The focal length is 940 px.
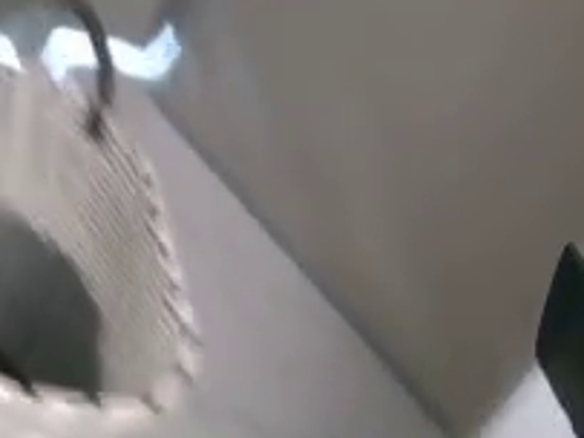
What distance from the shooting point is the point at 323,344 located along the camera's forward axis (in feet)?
4.265

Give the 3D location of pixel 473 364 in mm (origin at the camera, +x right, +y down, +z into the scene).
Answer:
(220, 182, 1209)

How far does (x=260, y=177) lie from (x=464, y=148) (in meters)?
0.378

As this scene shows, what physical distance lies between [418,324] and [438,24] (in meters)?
0.382

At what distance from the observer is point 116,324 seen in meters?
0.760

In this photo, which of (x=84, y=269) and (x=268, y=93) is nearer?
(x=84, y=269)

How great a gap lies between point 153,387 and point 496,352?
2.288ft

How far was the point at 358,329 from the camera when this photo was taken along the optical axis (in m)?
1.345

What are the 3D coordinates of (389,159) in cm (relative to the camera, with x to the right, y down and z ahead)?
(12.5, -7.7, 131.2)

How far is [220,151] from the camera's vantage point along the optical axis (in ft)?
5.162

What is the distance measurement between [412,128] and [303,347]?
322 mm

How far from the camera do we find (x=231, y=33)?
1579 mm

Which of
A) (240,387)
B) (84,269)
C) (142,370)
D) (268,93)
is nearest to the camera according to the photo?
(142,370)

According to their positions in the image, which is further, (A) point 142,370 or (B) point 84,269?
(B) point 84,269

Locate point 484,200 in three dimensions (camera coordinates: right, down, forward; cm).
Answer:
(22.8, -2.0, 120.4)

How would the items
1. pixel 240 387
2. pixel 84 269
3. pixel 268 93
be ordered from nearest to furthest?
pixel 84 269, pixel 240 387, pixel 268 93

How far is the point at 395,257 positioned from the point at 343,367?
16.2 cm

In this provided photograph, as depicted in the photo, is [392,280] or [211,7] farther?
[211,7]

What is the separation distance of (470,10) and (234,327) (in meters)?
0.495

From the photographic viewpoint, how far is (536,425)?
0.449m

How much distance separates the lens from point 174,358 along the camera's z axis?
0.588m

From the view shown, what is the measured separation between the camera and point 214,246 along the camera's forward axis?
139.1 centimetres

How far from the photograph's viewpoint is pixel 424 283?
1.266 m
